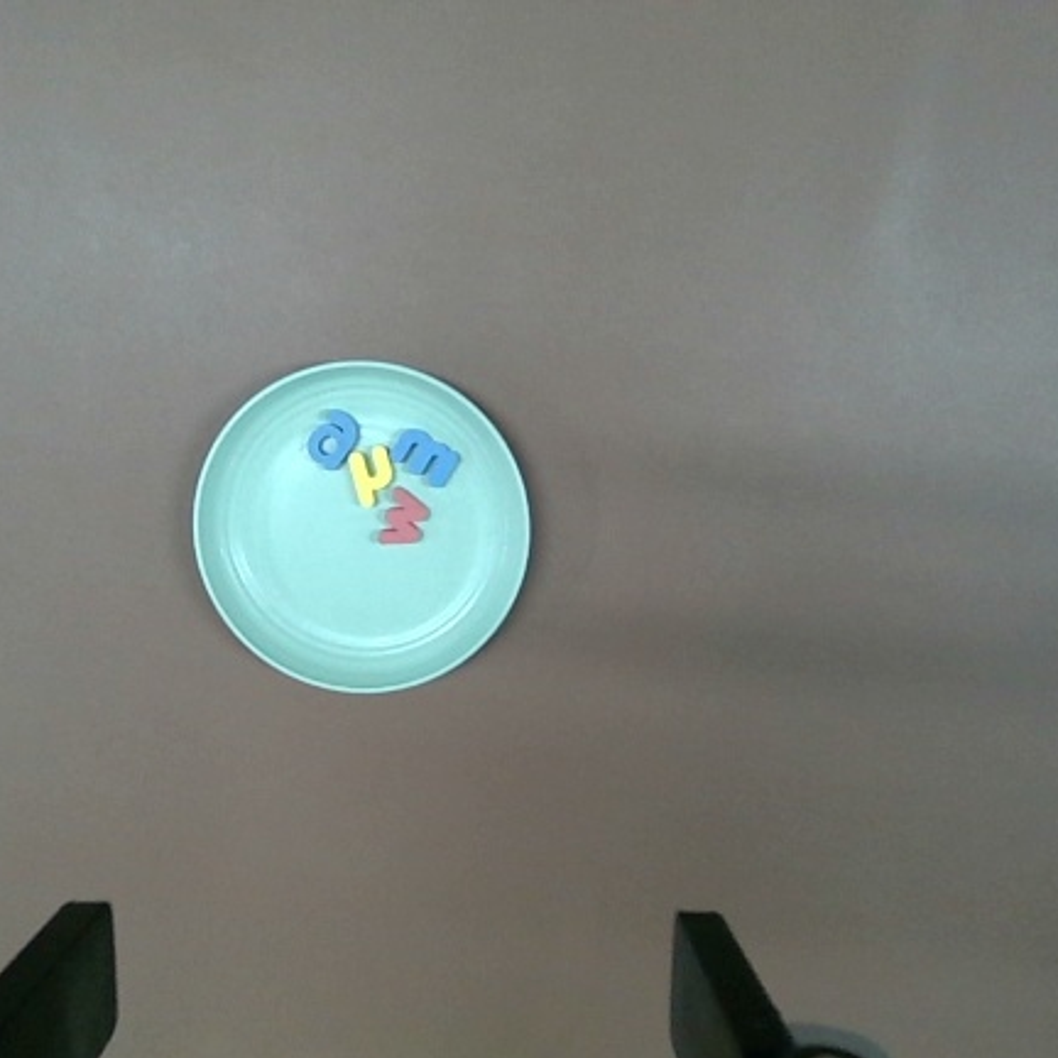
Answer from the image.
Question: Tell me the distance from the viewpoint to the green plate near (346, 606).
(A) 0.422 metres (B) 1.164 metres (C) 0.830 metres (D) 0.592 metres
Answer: D

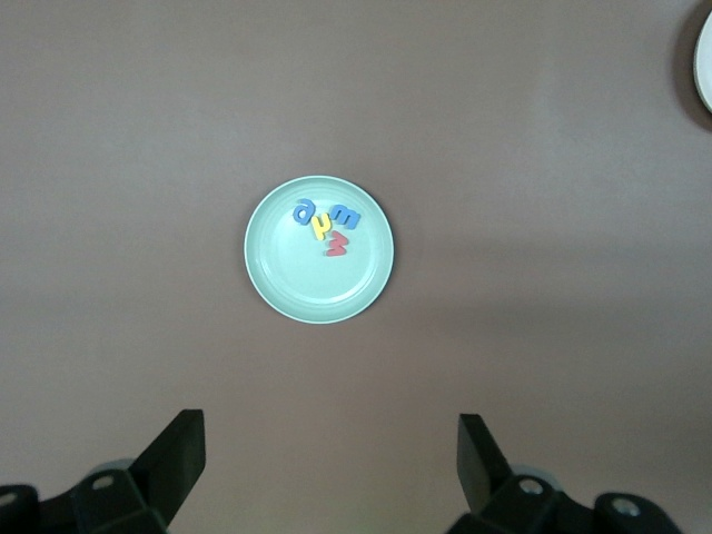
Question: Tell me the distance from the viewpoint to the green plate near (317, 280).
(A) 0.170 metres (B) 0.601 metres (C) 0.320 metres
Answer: B

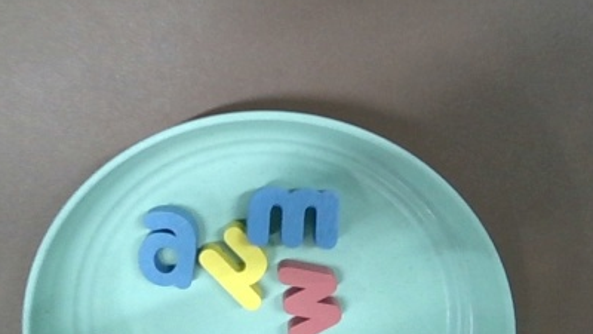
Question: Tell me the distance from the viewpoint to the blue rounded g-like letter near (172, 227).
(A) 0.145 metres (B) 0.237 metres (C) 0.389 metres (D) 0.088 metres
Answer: B

